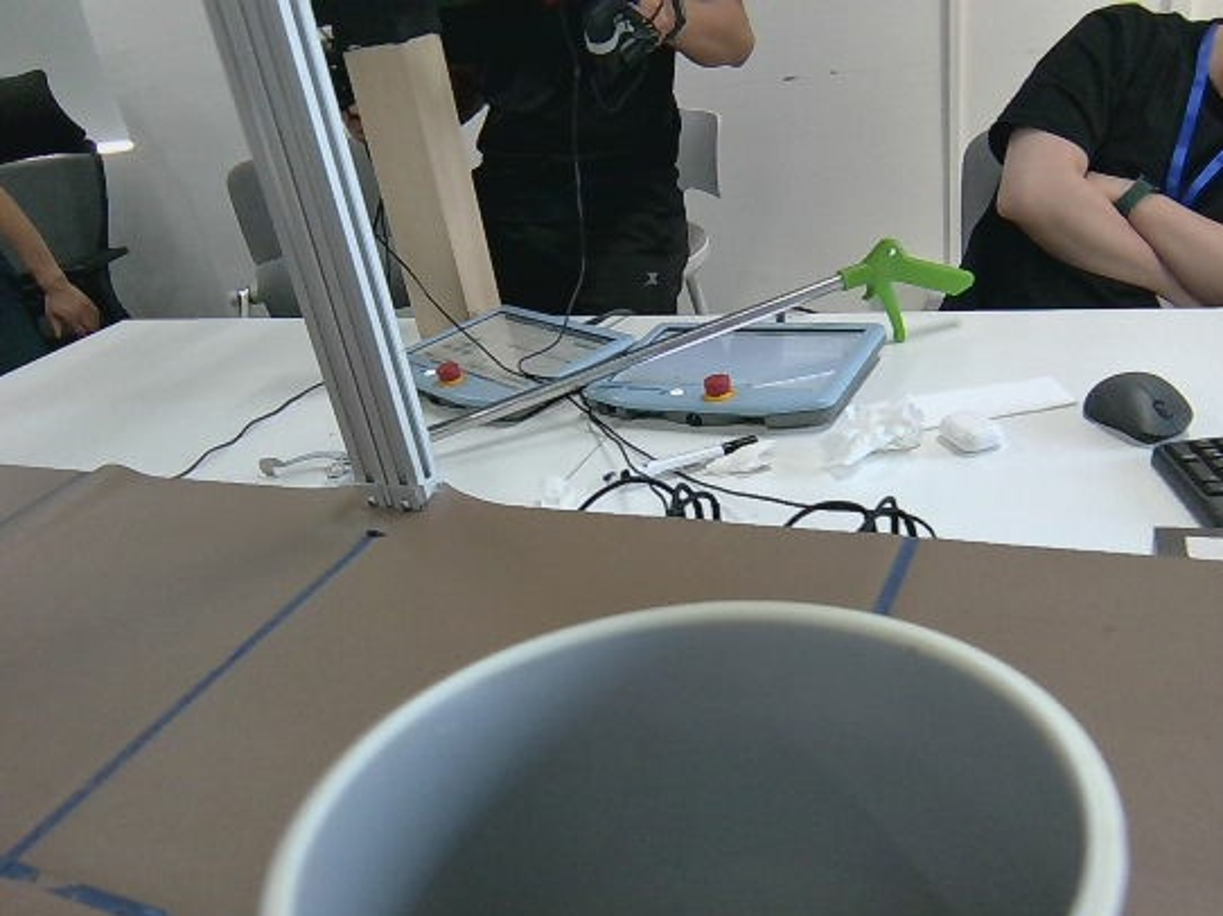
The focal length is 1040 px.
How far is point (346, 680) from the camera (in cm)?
65.5
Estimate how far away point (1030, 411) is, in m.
1.032
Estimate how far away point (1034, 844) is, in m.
0.118
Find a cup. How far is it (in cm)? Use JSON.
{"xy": [718, 840], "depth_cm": 15.5}
